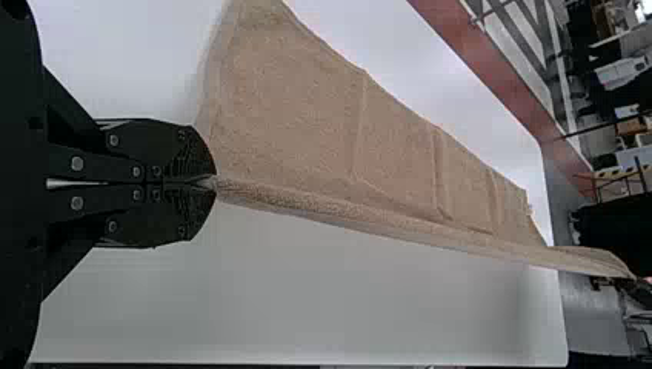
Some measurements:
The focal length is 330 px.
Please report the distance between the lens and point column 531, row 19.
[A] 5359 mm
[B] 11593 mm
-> [A] 5359 mm
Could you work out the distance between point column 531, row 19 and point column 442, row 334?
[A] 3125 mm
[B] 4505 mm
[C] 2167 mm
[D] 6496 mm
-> [D] 6496 mm
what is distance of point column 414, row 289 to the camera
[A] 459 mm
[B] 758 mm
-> [A] 459 mm
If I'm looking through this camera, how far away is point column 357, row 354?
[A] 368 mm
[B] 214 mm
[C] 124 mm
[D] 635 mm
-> [A] 368 mm
